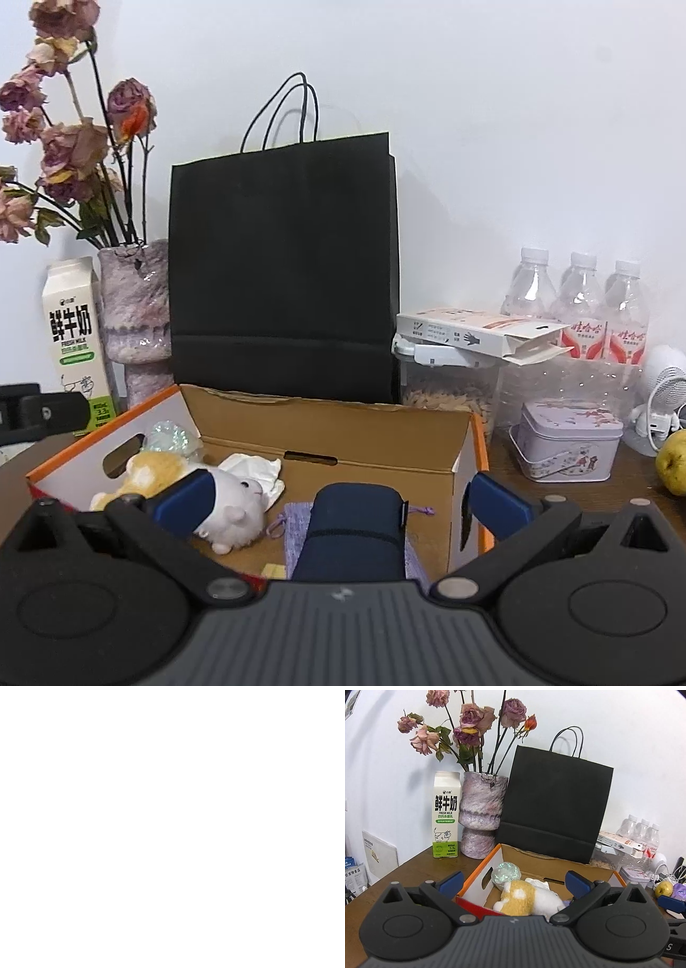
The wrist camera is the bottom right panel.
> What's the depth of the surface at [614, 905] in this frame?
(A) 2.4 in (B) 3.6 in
A
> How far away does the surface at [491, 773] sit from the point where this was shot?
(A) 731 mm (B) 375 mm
B
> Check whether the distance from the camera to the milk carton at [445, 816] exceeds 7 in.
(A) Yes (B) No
A
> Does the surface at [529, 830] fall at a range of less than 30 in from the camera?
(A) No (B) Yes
B
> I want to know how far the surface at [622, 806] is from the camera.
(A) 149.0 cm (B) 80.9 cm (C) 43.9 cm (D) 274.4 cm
C
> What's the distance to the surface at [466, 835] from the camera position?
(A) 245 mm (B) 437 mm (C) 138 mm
B
